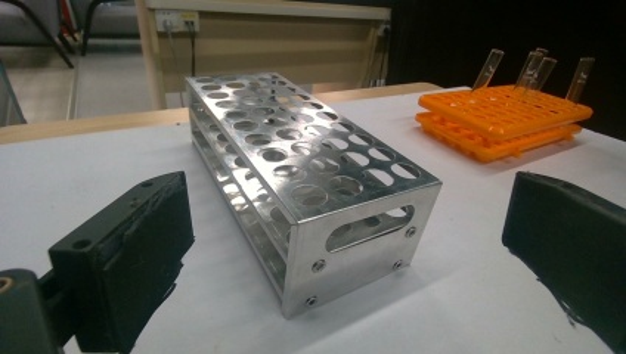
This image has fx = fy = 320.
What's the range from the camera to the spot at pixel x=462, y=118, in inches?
15.1 in
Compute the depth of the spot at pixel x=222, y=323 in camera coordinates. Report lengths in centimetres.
18.1 cm
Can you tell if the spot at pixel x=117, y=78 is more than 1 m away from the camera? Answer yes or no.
Yes
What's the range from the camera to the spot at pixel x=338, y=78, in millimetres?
1938 mm
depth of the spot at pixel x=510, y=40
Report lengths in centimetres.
116.7 cm
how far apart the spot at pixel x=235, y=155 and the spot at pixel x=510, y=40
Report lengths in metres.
1.303 m
